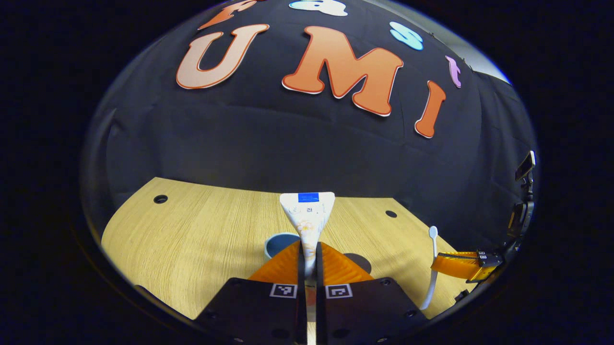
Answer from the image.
Compute the depth of the point at (356, 111) in camera coordinates.
A) 31.3 centimetres B) 45.9 centimetres
Answer: B
Depth of the point at (201, 140) from the viewer?
A) 43.2 centimetres B) 20.5 centimetres C) 9.7 centimetres
Answer: A
What's the spatial distance between the point at (201, 140) and the point at (208, 243)?
A) 26.8 centimetres B) 38.0 centimetres C) 19.0 centimetres
Answer: B
How far does the point at (208, 243) lie from the point of view of this shot?
A) 28.9 centimetres B) 9.5 centimetres C) 50.5 centimetres D) 16.5 centimetres
Answer: A
Determine the distance from the point at (348, 131) to the point at (195, 182).
A) 63.9 centimetres B) 121.2 centimetres C) 33.7 centimetres
Answer: A
